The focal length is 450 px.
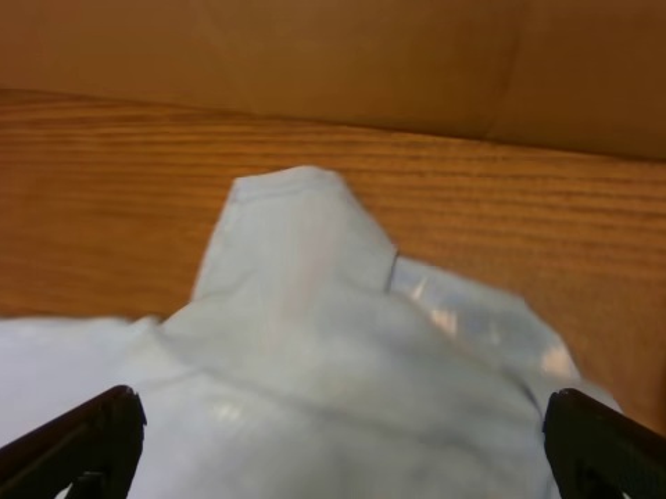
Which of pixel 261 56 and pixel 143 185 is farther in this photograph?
pixel 143 185

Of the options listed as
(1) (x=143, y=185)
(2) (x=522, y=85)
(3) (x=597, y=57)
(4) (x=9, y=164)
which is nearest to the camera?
(3) (x=597, y=57)

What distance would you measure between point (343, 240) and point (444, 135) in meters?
0.088

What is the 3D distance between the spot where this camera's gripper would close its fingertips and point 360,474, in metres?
0.123

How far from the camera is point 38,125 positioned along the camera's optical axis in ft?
0.998

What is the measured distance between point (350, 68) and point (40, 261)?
0.207m

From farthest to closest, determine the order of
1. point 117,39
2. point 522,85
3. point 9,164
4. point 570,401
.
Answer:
point 9,164, point 117,39, point 522,85, point 570,401

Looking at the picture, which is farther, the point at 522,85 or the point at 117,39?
the point at 117,39

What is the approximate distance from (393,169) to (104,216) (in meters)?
0.172

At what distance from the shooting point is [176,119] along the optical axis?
0.947 ft

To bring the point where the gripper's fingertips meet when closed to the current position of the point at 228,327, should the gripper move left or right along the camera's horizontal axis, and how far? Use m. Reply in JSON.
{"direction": "left", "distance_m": 0.056}

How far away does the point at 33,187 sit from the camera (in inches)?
11.22

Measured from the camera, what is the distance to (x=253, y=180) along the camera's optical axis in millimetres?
254

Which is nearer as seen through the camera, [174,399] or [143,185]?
[174,399]

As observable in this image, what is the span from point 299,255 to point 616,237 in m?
0.161

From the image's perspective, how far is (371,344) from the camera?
0.717 ft

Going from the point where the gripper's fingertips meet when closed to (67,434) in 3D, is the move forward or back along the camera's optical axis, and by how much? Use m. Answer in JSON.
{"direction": "back", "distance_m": 0.024}

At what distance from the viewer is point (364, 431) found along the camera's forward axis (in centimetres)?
20.5

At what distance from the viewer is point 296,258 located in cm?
24.1

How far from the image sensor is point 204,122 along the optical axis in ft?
0.934

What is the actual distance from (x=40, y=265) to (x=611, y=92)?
1.036 ft

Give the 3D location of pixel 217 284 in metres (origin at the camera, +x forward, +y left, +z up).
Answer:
(0.242, 0.062, -0.019)

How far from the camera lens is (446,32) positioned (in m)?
0.194

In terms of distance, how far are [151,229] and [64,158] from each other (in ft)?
0.286

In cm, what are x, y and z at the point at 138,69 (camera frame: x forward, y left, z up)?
(26.3, 11.3, 10.5)

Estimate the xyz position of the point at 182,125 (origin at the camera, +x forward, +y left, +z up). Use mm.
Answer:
(287, 95, 79)

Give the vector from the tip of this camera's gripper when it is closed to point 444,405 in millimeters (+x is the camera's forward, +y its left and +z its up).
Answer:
(109, -49, -37)
